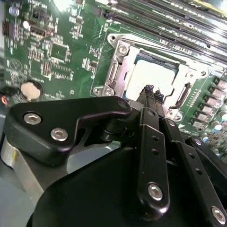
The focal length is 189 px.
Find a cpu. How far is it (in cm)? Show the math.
Location: (151, 75)
Opposite edges: (130, 77), (171, 90)
Size in pixels = √((171 - 130)² + (90 - 77)²) = 43 px
Real size ≈ 4.3 cm
Depth = focal length × real size / size in pixels = 189 × 4.3 / 43 = 18.9 cm
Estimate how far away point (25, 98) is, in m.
0.21
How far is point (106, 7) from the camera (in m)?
0.16
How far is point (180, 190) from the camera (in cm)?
7.8
